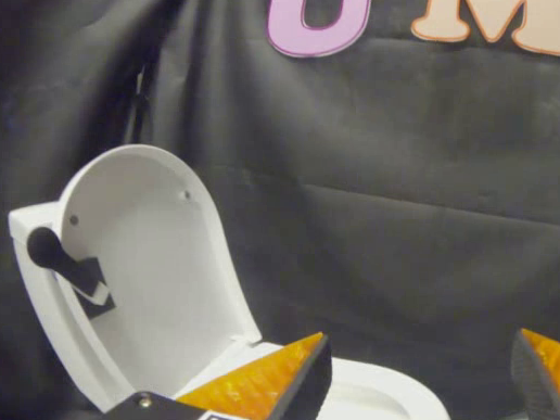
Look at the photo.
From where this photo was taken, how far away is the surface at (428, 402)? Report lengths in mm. 449 mm
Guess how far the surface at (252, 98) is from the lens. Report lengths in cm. 84.5 cm
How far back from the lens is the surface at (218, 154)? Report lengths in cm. 92.1 cm
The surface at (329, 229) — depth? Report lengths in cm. 80.2 cm
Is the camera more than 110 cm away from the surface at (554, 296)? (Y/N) N
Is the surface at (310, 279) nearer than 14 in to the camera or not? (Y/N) N
